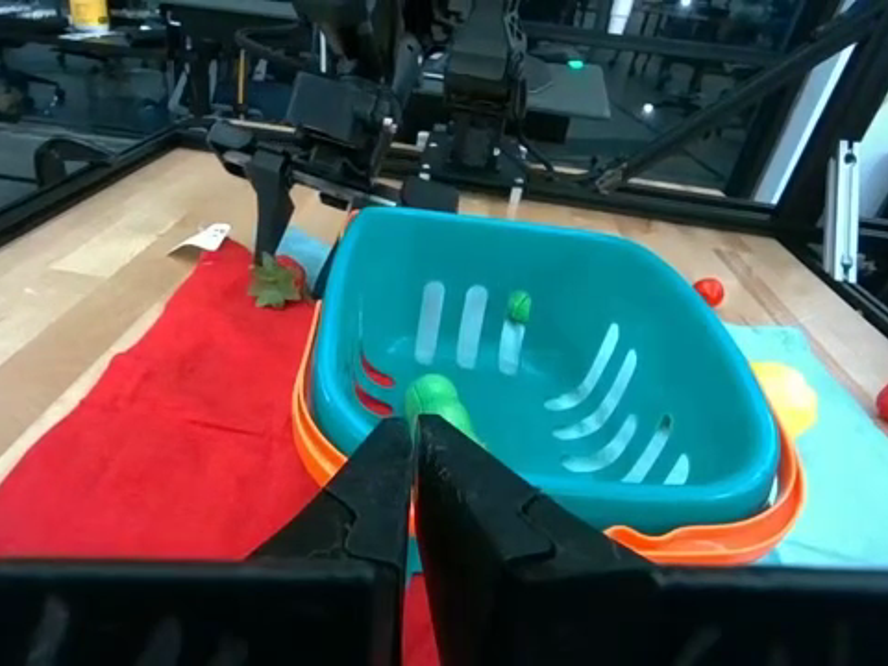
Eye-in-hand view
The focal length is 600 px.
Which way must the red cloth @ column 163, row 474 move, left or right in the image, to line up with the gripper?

Right

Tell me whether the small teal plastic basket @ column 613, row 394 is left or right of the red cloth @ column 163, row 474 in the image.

Right

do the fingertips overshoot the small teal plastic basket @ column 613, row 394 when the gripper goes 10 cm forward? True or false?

False

